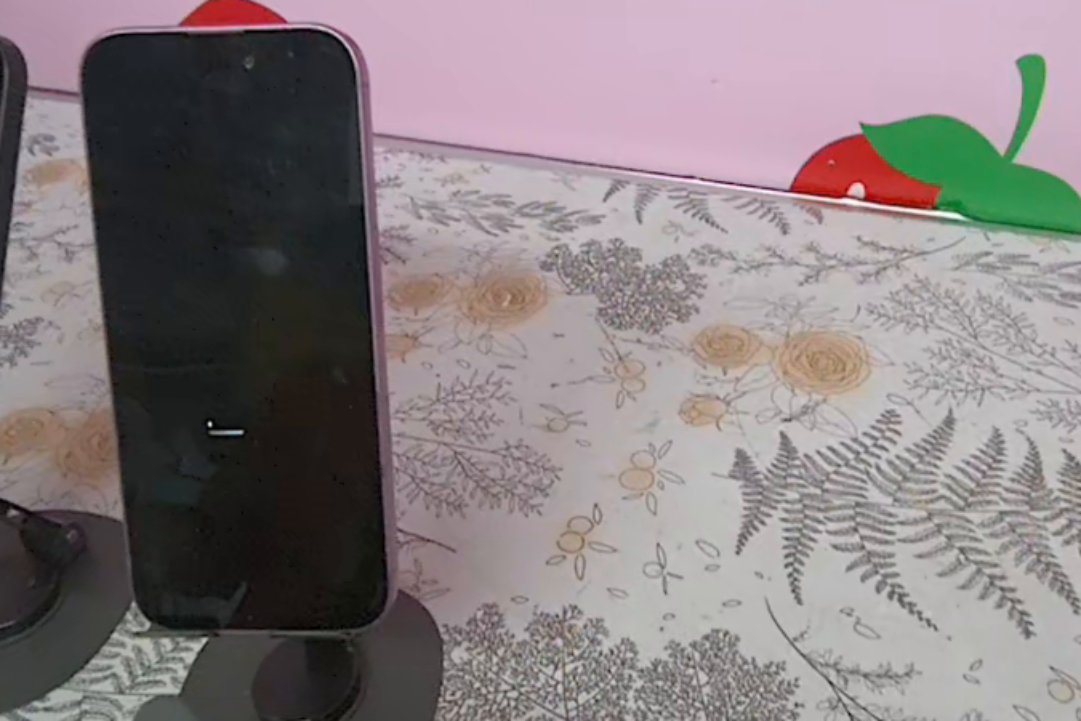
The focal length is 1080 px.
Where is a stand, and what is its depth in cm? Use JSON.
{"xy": [2, 627], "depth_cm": 35.9}
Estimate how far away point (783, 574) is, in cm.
36.6
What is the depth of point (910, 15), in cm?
51.7
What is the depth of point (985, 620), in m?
0.348
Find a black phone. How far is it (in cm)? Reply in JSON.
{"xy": [226, 119], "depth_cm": 26.5}
